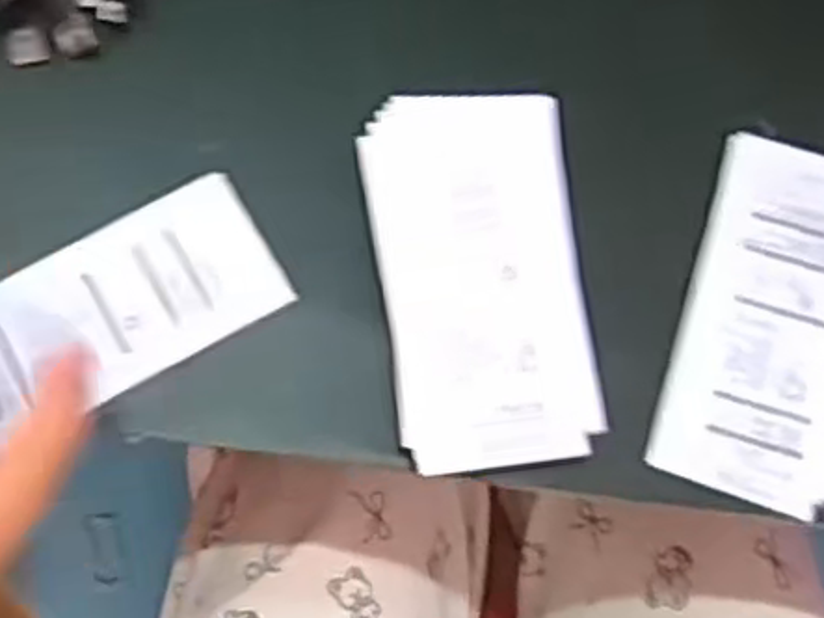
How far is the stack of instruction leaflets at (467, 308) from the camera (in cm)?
40.6
